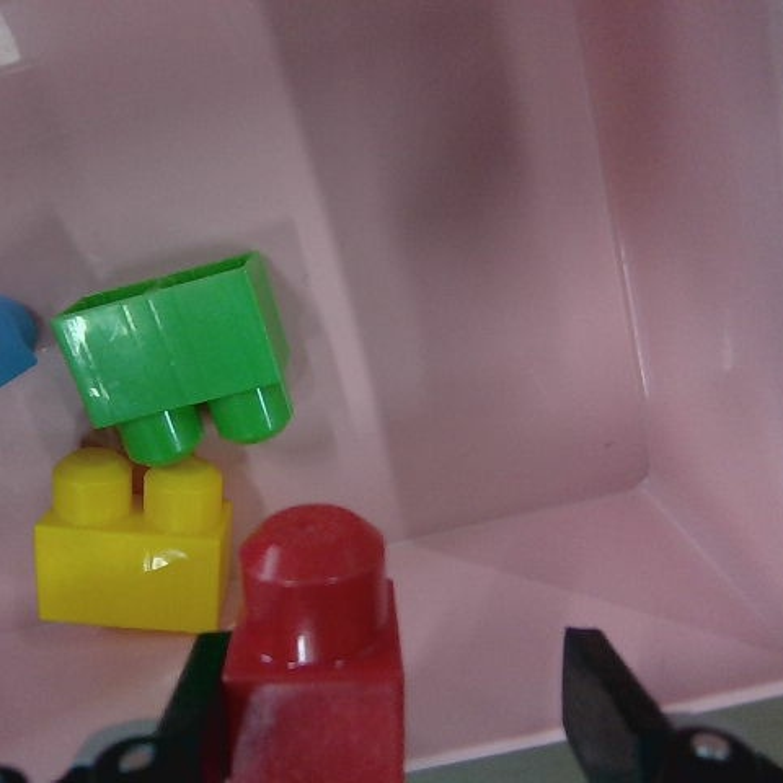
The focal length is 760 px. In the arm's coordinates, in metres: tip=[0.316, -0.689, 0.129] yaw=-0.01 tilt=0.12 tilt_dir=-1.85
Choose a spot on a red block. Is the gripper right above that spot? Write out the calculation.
Red block: pixel (312, 651)
Where the gripper would land: (396, 664)
Offset right in the image: about -0.016 m
Offset up in the image: about 0.013 m
Image right, in the arm's axes = (cos(yaw), sin(yaw)) = (cos(-0.01), sin(-0.01)) = (1.000, -0.010)
Image up, in the arm's axes = (-sin(yaw), cos(yaw)) = (0.010, 1.000)
Move = offset right * image right + offset up * image up = -0.016 * (1.000, -0.010) + 0.013 * (0.010, 1.000) = (-0.016, 0.013) m
New position = tip + move = (0.316, -0.689) + (-0.016, 0.013) = (0.300, -0.676) m
Distance to move = sqrt((-0.016)^2 + 0.013^2) = 0.021 m
Lined up (within 0.02 m)? 0.021 >= 0.02, so no
